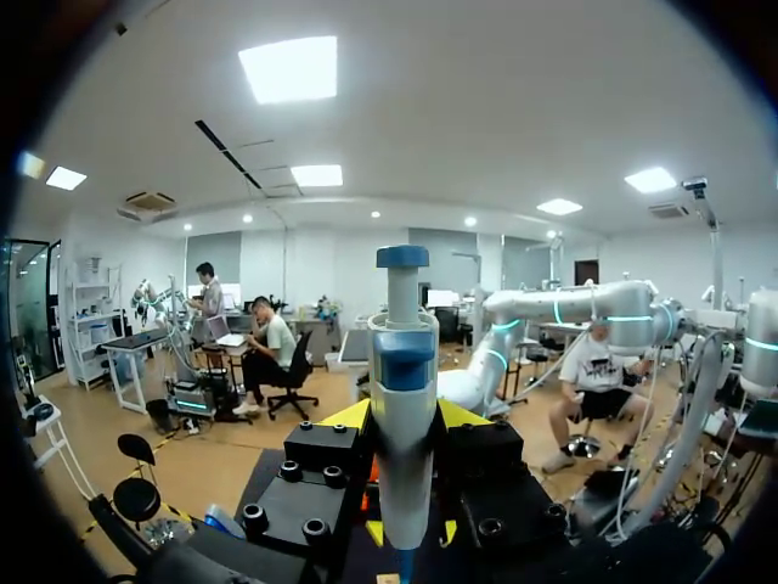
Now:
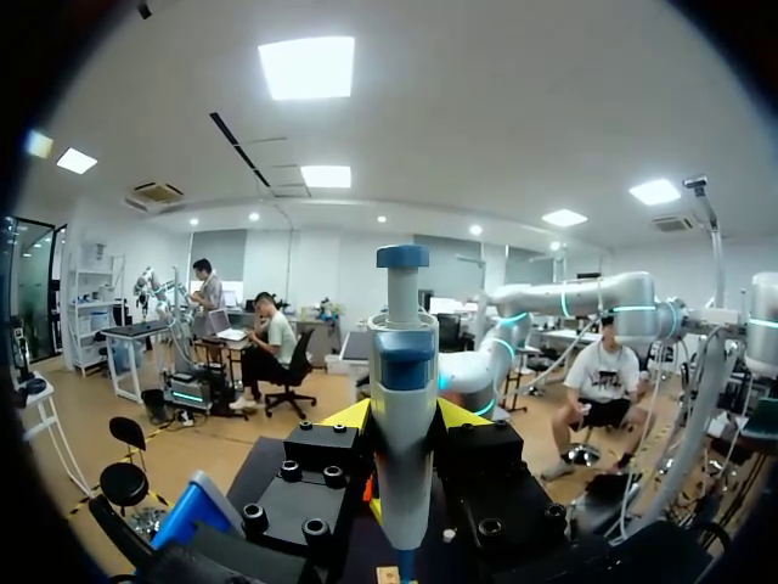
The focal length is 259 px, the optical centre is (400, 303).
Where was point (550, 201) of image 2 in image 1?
[544, 191]
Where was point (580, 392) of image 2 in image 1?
[576, 384]
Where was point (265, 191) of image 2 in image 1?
[257, 193]
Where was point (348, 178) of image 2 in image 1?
[339, 176]
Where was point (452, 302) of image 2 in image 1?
[450, 294]
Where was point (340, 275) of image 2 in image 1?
[337, 272]
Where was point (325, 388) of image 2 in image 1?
[326, 388]
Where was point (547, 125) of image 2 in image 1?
[539, 117]
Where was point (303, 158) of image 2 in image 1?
[293, 159]
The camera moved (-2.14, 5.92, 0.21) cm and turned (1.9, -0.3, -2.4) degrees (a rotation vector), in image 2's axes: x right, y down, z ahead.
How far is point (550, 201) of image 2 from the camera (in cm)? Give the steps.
In image 1: (544, 191)
Lens distortion: too large to triangulate
Depth: about 304.1 cm
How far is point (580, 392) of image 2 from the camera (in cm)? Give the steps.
In image 1: (576, 384)
Lens distortion: too large to triangulate
Depth: about 138.3 cm
